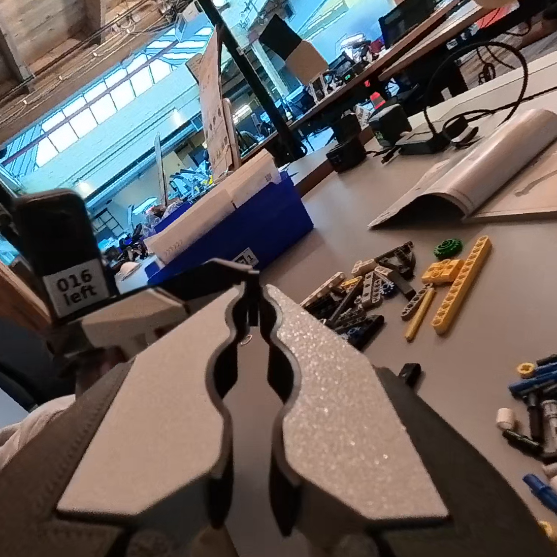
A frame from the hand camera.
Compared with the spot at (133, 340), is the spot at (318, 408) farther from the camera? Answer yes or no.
no

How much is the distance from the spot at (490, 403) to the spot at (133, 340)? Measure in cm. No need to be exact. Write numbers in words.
eighteen centimetres

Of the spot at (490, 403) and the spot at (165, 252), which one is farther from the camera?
the spot at (165, 252)

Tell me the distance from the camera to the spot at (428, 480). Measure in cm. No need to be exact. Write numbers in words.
seven centimetres

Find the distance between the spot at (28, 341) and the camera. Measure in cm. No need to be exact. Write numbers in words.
one hundred twenty-eight centimetres

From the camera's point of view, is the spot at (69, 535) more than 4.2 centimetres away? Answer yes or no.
yes

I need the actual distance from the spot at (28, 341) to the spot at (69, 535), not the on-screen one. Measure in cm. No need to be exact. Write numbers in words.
one hundred forty-seven centimetres

